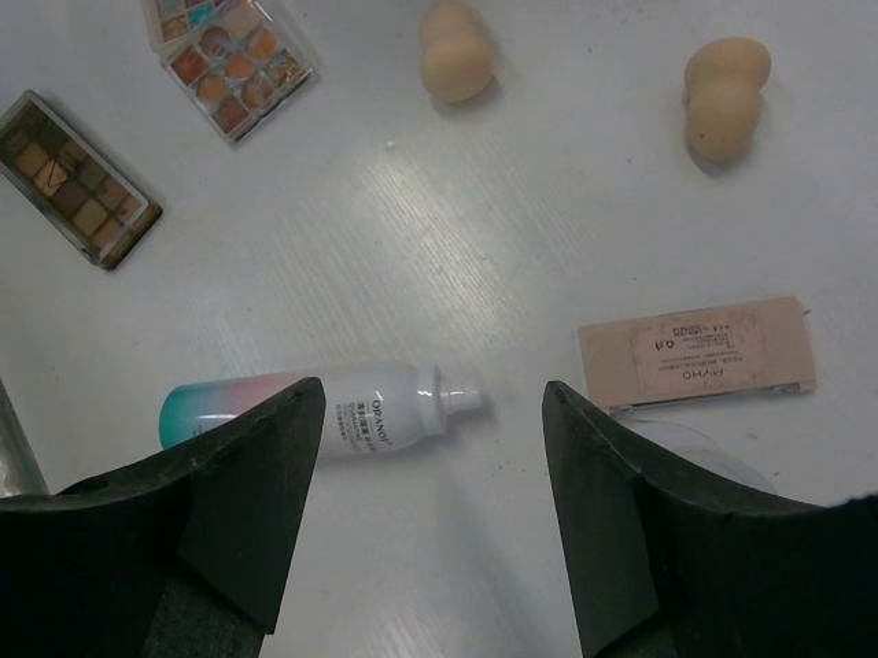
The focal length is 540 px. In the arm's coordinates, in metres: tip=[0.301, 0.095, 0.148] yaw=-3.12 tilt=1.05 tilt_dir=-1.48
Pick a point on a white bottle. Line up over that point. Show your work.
White bottle: pixel (382, 405)
Spot straight below the gripper: (469, 405)
Error right in the image ≈ -0.038 m
Error up in the image ≈ -0.001 m
Image right, in the arm's axes = (cos(yaw), sin(yaw)) = (cos(-3.12), sin(-3.12)) = (-1.000, -0.022)
Image up, in the arm's axes = (-sin(yaw), cos(yaw)) = (0.022, -1.000)
Move = error right × image right + error up × image up = -0.038 × (-1.000, -0.022) + (-0.001) × (0.022, -1.000) = (0.038, 0.002) m
Target = tip + move = (0.301, 0.095) + (0.038, 0.002) = (0.339, 0.097) m
Distance to move = √(0.038² + 0.002²) = 0.038 m
Lined up already (within 0.02 m)? 0.038 ≥ 0.02, so no
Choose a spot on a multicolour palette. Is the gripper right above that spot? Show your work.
Multicolour palette: pixel (87, 198)
Spot straight below the gripper: (469, 405)
Error right in the image ≈ -0.240 m
Error up in the image ≈ 0.127 m
Image right, in the arm's axes = (cos(yaw), sin(yaw)) = (cos(-3.12), sin(-3.12)) = (-1.000, -0.022)
Image up, in the arm's axes = (-sin(yaw), cos(yaw)) = (0.022, -1.000)
Move = error right × image right + error up × image up = -0.240 × (-1.000, -0.022) + 0.127 × (0.022, -1.000) = (0.243, -0.122) m
Target = tip + move = (0.301, 0.095) + (0.243, -0.122) = (0.544, -0.027) m
Distance to move = √(0.243² + (-0.122)²) = 0.272 m
Lined up (within 0.02 m)? 0.272 ≥ 0.02, so no
